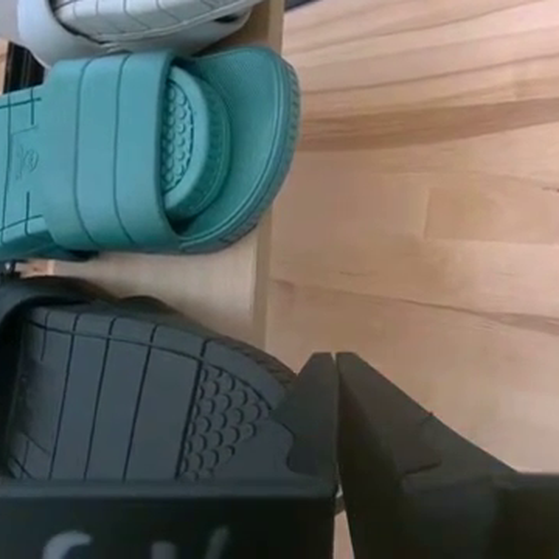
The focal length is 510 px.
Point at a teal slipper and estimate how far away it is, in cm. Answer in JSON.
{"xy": [126, 157], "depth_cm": 24.5}
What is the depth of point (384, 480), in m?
0.068
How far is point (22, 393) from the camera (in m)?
0.273
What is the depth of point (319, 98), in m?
0.430
